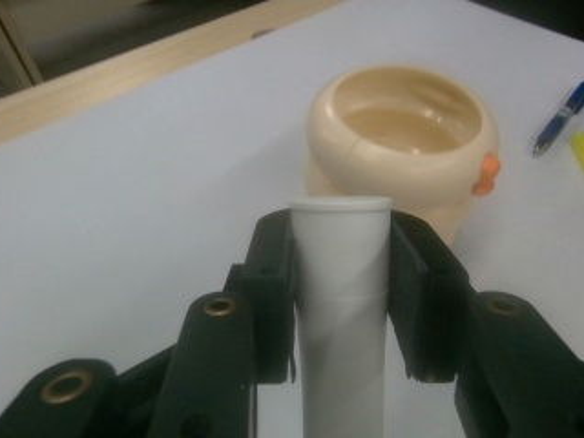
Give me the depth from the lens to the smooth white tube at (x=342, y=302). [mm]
~87 mm

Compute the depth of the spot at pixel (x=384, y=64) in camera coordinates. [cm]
~23.1 cm

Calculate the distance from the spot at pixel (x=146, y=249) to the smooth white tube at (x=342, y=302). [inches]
~8.0 in

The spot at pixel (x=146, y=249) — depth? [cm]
~26.2 cm

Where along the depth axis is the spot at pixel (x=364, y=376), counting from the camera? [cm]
~9.2 cm

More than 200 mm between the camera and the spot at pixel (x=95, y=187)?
yes

